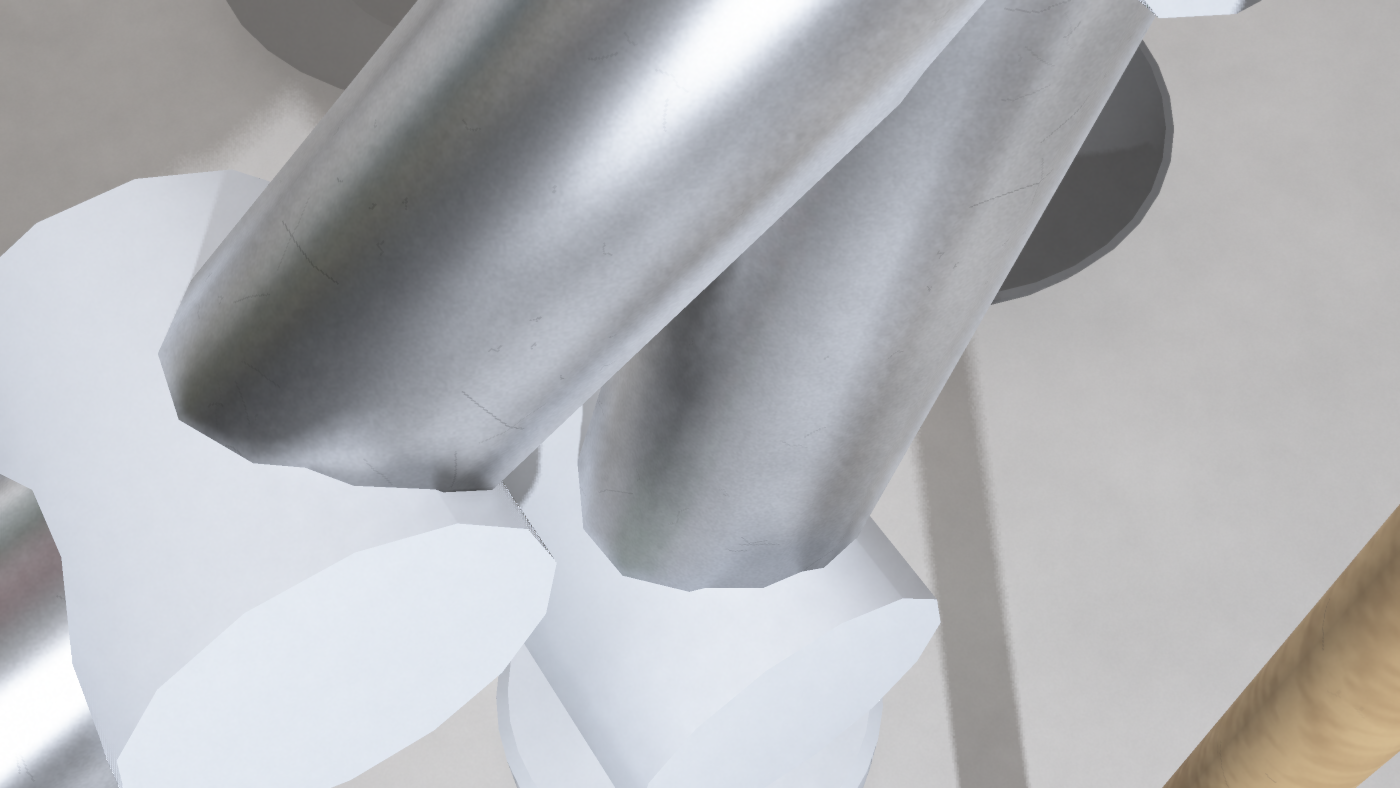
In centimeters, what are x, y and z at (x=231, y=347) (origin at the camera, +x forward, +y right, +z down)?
(25.9, -8.1, -0.8)

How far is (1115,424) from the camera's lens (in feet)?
1.781

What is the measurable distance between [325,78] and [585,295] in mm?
408

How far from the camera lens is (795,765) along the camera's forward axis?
15.80 inches

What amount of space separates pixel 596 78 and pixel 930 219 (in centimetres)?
6.6

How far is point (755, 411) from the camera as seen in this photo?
292mm

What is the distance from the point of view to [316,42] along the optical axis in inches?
24.64

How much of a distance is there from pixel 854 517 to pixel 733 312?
0.233 ft

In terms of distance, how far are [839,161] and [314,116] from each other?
1.396ft

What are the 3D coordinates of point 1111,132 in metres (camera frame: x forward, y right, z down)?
(0.581, 0.159, -0.101)

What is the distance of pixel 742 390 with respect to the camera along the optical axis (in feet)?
0.952

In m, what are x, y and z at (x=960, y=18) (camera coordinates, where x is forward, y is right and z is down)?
(0.222, 0.039, -0.056)

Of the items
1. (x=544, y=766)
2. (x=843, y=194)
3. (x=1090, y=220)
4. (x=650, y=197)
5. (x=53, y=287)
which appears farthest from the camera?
(x=1090, y=220)

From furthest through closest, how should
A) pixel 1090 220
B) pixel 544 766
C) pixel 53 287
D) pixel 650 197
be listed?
pixel 1090 220
pixel 544 766
pixel 53 287
pixel 650 197

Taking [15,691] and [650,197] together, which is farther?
[15,691]

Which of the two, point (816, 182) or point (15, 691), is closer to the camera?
point (816, 182)

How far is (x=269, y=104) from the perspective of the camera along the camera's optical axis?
62.8cm

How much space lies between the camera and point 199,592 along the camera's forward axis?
0.252 metres

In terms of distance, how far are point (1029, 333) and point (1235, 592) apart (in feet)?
0.395

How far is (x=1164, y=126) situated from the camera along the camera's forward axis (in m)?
0.555

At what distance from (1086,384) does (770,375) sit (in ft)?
0.974

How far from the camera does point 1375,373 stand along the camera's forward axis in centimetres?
55.3
